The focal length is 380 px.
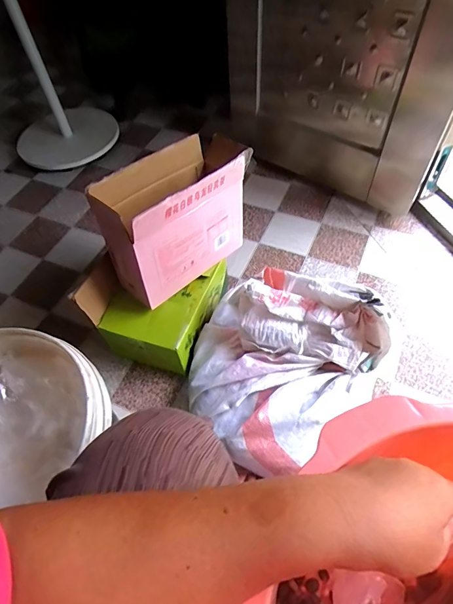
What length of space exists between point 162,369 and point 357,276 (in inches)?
21.36

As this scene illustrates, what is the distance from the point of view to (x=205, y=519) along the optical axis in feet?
0.783

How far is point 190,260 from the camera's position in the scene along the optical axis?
78.4cm

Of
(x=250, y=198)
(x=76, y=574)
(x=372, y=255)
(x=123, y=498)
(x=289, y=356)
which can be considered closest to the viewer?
(x=76, y=574)

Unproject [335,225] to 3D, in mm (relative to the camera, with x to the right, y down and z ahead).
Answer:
(312, -220, 1098)

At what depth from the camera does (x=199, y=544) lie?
22.8 cm

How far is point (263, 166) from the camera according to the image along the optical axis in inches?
48.88

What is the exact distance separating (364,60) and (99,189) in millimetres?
654

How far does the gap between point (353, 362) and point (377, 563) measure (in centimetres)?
50.3

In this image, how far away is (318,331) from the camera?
74.4 cm

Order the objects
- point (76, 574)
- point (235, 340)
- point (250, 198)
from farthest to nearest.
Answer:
point (250, 198)
point (235, 340)
point (76, 574)

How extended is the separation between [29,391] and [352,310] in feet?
1.856

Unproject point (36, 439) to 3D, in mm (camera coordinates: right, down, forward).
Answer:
(-283, 205, 572)

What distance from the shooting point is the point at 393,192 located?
102.8 cm

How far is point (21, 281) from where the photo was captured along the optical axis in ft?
3.304

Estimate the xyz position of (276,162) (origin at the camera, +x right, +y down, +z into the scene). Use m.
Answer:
(0.162, -0.452, 1.240)

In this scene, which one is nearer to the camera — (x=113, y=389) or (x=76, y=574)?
(x=76, y=574)

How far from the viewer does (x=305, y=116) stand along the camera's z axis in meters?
1.071

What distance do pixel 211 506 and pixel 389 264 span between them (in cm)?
89.4

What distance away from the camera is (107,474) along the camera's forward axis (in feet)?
0.979

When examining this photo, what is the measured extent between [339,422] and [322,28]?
2.951 ft

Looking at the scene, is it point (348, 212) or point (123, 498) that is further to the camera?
point (348, 212)

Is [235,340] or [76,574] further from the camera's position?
[235,340]
